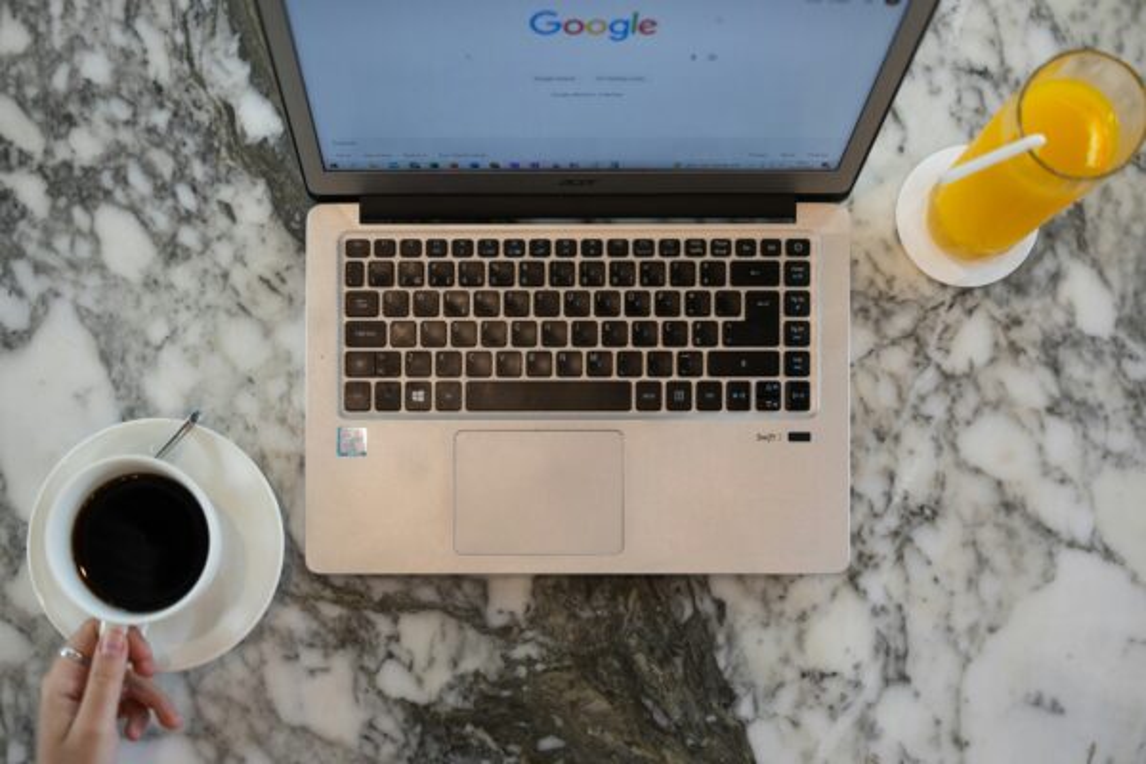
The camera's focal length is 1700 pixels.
how far away is the white coffee cup from the camera in this shot
Answer in mm. 1008
I need the width of the white straw. Answer in mm. 7
The white coffee cup width? Answer in mm. 99
Say the depth of the laptop keyboard. Answer in mm. 1051
How long does the laptop hinge measure from end to end? Answer in mm. 270
The laptop keyboard: how long? Answer in mm. 289
how far is it the laptop hinge at x=573, y=209 to the white saucer at x=239, y=541
Answer in mm. 292
how big is the space bar key at x=549, y=396 lengthwise
Answer in mm. 102
